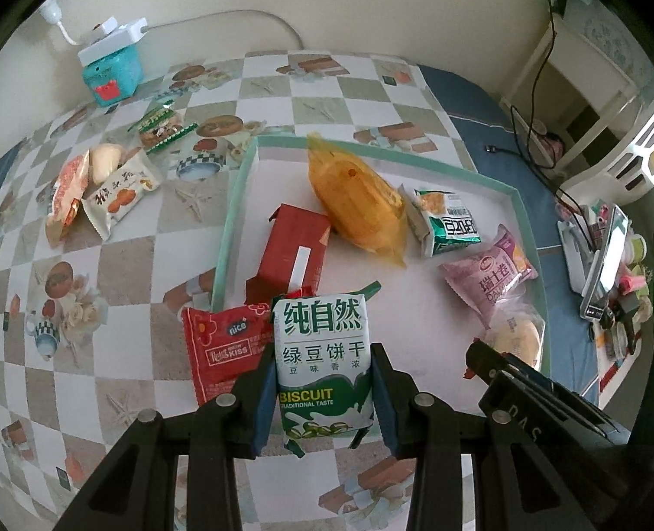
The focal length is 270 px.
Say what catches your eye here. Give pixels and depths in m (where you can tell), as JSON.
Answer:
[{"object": "green-and-white biscuit pack", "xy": [323, 362], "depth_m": 0.102}, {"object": "teal-rimmed white tray", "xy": [236, 193], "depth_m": 0.189}, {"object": "white plug", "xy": [107, 27]}, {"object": "red Kiss packet", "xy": [223, 353], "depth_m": 0.130}]

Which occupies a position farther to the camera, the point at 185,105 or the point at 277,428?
the point at 185,105

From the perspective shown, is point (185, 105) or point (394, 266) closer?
point (394, 266)

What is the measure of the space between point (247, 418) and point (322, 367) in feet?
0.13

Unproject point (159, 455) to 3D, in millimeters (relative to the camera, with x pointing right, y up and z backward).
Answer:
(-47, -52, -49)

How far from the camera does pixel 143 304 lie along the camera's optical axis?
0.18m

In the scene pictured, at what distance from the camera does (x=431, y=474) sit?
4.4cm

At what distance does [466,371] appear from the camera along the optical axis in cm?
17.4

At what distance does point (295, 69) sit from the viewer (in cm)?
30.9

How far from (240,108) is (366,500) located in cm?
41.0

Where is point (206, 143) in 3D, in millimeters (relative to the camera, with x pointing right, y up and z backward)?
(-126, 131, -240)

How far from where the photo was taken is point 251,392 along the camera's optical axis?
0.08 metres

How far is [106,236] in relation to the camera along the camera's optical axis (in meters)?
0.19

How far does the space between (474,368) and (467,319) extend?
7.7 centimetres

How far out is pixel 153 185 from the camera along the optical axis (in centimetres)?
20.4

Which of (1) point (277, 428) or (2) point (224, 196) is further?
(2) point (224, 196)

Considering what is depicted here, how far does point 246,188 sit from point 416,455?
214 mm

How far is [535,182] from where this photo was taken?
311 mm
